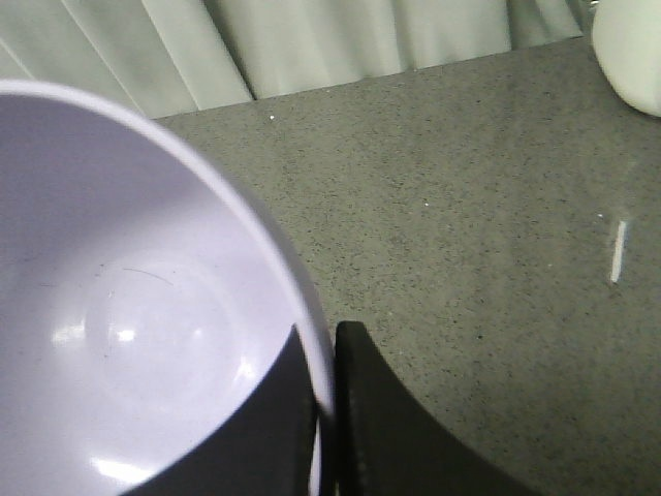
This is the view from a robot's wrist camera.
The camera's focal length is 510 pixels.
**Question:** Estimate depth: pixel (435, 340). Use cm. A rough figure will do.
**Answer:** 48 cm.

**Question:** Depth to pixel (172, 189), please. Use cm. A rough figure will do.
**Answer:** 14 cm.

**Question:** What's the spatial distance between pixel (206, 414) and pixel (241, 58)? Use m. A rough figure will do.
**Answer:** 0.68 m.

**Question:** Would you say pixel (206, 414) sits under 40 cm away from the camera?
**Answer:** Yes.

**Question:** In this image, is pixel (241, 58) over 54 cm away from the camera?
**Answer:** Yes.

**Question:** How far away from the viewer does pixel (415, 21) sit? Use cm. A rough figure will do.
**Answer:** 70 cm.

